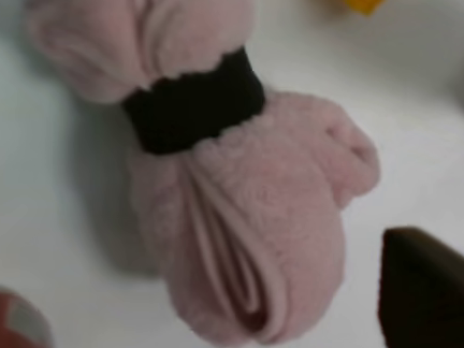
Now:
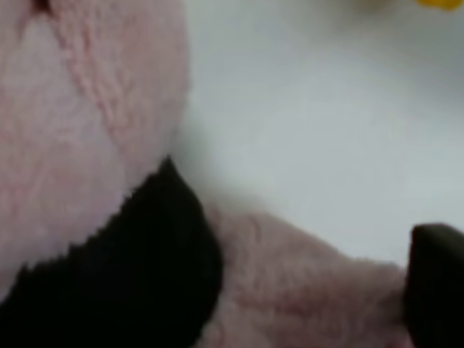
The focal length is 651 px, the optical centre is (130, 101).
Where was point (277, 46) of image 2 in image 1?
[274, 35]
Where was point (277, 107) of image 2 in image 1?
[271, 63]
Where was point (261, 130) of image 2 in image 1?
[262, 73]
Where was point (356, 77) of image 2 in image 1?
[308, 55]
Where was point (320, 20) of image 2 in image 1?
[295, 27]
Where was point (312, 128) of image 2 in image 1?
[286, 76]
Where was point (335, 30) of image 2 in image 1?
[301, 32]
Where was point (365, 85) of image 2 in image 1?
[312, 59]
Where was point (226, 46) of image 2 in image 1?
[251, 31]
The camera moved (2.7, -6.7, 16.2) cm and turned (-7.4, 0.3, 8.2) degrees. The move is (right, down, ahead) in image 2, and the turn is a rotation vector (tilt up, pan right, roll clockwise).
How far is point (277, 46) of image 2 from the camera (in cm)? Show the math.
In image 1: (274, 35)
Lens distortion: small
With the camera's turn undone = (274, 35) rotated by (7.4, -0.3, -8.2) degrees = (257, -71)
Parallax in y = -71 - 46 = -117 px
Pixels from centre = -71 - 101 = -172 px
Depth = (focal length · move down - pixels from centre · move ahead) / parallax = (651 · (-6.7) - (-172) · 16.2) / (-117) = (-4361.7 - (-2786.4)) / (-117) = -1575.3 / (-117) = 13.5 cm
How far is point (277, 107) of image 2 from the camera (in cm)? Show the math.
In image 1: (271, 63)
Lens distortion: small
With the camera's turn undone = (271, 63) rotated by (7.4, -0.3, -8.2) degrees = (257, -42)
Parallax in y = -42 - 107 = -149 px
Pixels from centre = -42 - 101 = -143 px
Depth = (focal length · move down - pixels from centre · move ahead) / parallax = (651 · (-6.7) - (-143) · 16.2) / (-149) = (-4361.7 - (-2316.6)) / (-149) = -2045.1 / (-149) = 13.7 cm
